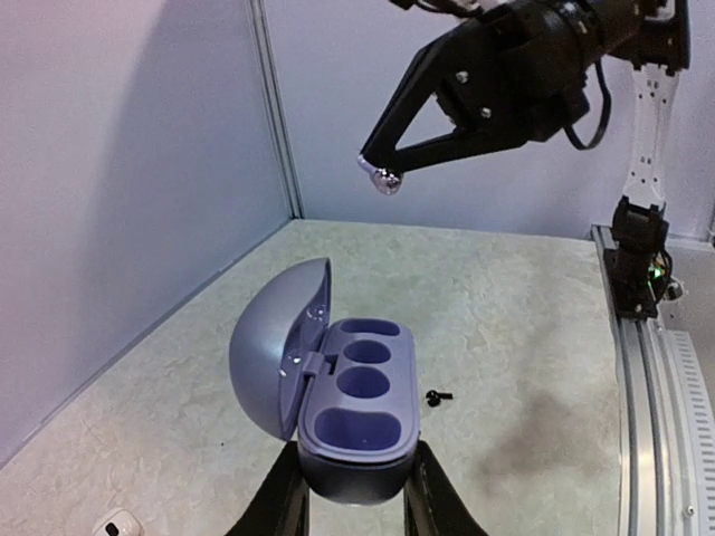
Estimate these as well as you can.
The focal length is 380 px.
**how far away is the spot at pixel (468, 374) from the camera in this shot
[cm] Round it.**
Looks like 43 centimetres.

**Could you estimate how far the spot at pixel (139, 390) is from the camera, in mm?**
472 millimetres.

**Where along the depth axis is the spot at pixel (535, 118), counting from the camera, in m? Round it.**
0.15 metres, roughly.

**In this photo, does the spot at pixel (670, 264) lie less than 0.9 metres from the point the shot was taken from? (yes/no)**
Yes

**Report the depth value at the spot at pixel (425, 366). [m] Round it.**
The camera is 0.45 metres from the spot at pixel (425, 366).

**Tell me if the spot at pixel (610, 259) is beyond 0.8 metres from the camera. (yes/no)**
No

